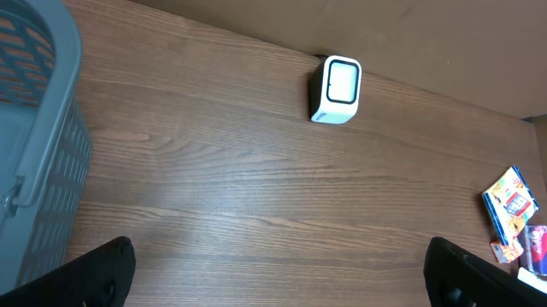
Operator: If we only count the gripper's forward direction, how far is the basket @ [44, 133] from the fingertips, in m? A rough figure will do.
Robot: 0.11 metres.
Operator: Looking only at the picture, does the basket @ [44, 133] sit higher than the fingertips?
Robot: Yes.
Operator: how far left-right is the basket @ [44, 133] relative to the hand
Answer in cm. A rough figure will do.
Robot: Left 16 centimetres.
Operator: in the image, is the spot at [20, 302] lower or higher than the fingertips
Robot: Lower.
